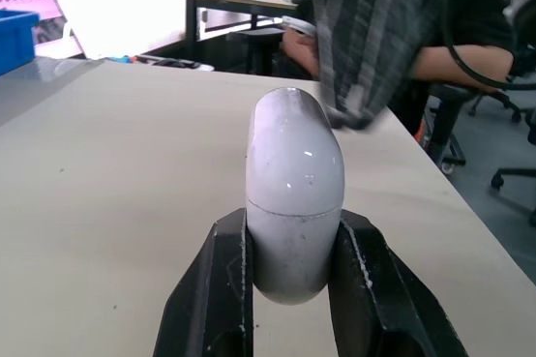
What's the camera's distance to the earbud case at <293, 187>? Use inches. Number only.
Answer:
2.8
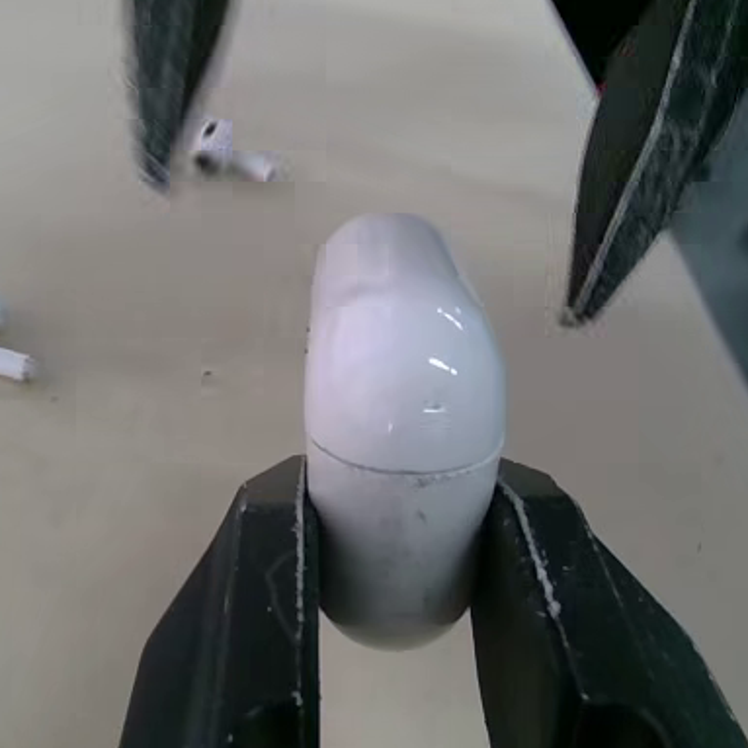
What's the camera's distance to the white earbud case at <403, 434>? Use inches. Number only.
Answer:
2.8
